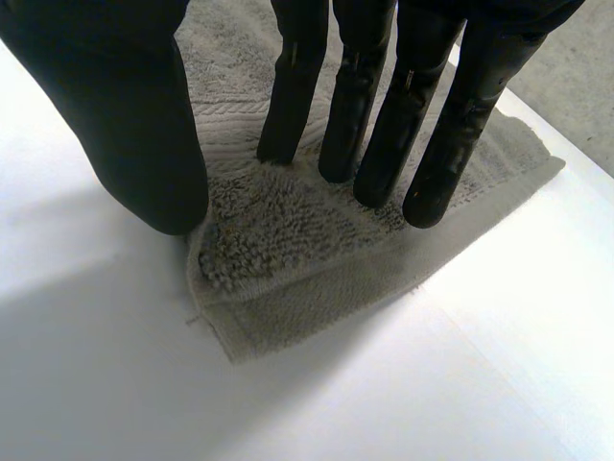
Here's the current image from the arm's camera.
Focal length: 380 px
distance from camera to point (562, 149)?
The camera sees point (562, 149) at a depth of 51.6cm.
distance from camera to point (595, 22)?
The camera sees point (595, 22) at a depth of 49.8cm.
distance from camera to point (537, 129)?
The camera sees point (537, 129) at a depth of 53.1cm.
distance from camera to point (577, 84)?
The camera sees point (577, 84) at a depth of 52.7cm.
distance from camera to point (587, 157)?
The camera sees point (587, 157) at a depth of 52.8cm.
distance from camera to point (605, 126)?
The camera sees point (605, 126) at a depth of 52.1cm.
